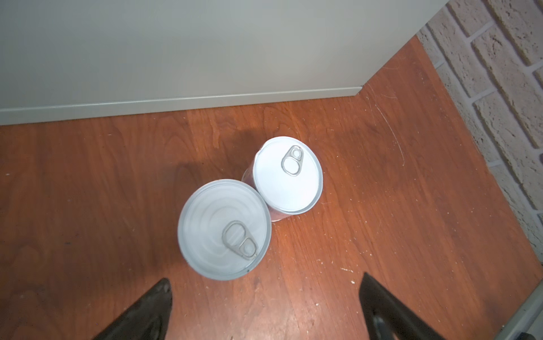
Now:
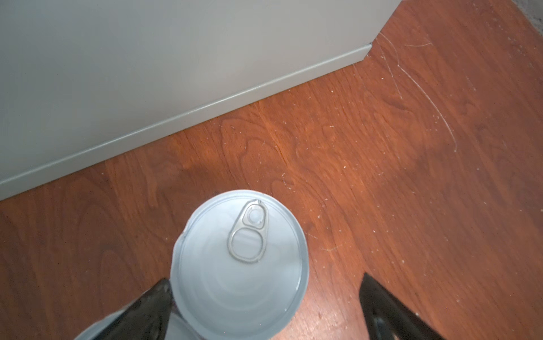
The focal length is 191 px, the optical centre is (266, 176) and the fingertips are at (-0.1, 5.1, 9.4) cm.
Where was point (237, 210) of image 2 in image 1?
[287, 147]
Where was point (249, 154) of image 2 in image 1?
[280, 132]
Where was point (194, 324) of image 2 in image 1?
[265, 196]
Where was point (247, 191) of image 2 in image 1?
[294, 139]
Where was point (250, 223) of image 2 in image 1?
[293, 156]
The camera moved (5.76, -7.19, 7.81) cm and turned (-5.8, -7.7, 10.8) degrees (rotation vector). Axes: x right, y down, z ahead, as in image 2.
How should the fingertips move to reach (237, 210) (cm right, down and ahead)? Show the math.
Match in image 1: (287, 147)
Lens distortion: small
With the camera's turn undone = (287, 147) rotated by (5.8, 7.7, -10.8) degrees = (306, 120)
Shift in y = 120 - 210 = -90 px
Pixels from centre = 120 - 176 = -56 px
Depth = (focal length * move down - pixels from centre * move ahead) / shift = (191 * (-7.19) - (-56) * 7.81) / (-90) = (-1373.29 - (-437.36)) / (-90) = -935.93 / (-90) = 10.4 cm
Right of the camera: about -1.6 cm
Down from the camera: about 1.7 cm
Offset = (right, down, depth) - fingertips = (-1.6, 1.7, 10.4) - (-0.1, 5.1, 9.4) = (-1.5, -3.4, 1.0) cm
Between the fingers? no
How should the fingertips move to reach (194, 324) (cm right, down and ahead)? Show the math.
Match in image 1: (265, 196)
Lens distortion: small
With the camera's turn undone = (265, 196) rotated by (5.8, 7.7, -10.8) degrees = (293, 174)
Shift in y = 174 - 324 = -150 px
Pixels from centre = 174 - 176 = -2 px
Depth = (focal length * move down - pixels from centre * move ahead) / shift = (191 * (-7.19) - (-2) * 7.81) / (-150) = (-1373.29 - (-15.62)) / (-150) = -1357.67 / (-150) = 9.1 cm
Right of the camera: about -3.4 cm
Down from the camera: about 6.6 cm
Offset = (right, down, depth) - fingertips = (-3.4, 6.6, 9.1) - (-0.1, 5.1, 9.4) = (-3.3, 1.5, -0.3) cm
Between the fingers? maybe
